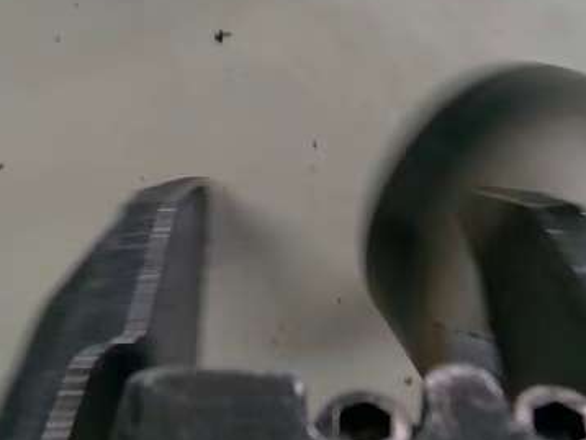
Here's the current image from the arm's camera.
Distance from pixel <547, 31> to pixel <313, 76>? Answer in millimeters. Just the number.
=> 44
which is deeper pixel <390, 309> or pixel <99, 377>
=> pixel <390, 309>
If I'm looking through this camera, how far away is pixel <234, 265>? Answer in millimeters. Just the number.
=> 112
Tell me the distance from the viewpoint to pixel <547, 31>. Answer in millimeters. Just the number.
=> 117
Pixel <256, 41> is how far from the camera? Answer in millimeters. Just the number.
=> 114
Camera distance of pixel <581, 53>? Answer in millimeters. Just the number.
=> 117
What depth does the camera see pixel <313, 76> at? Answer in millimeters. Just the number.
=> 114
